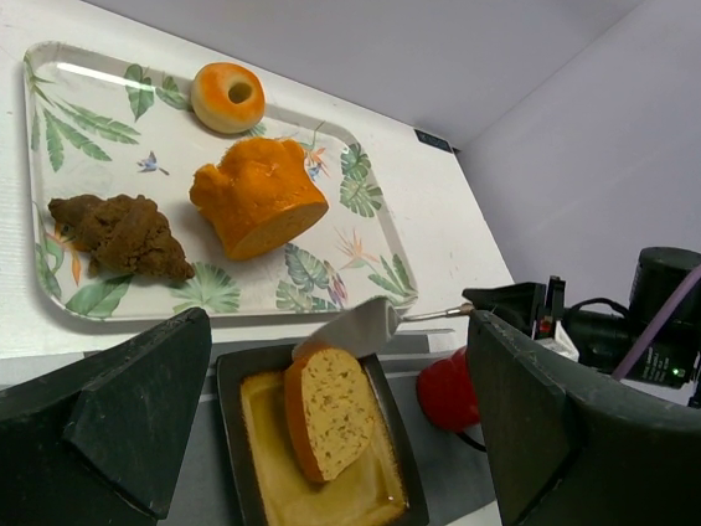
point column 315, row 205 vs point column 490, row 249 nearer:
Point column 315, row 205
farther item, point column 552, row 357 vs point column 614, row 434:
Point column 552, row 357
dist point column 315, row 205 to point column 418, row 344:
25.2 cm
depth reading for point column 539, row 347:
10.8 cm
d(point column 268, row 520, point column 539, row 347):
34.6 cm
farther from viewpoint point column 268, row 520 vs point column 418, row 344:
Point column 418, row 344
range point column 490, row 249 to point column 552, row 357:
82.3 cm
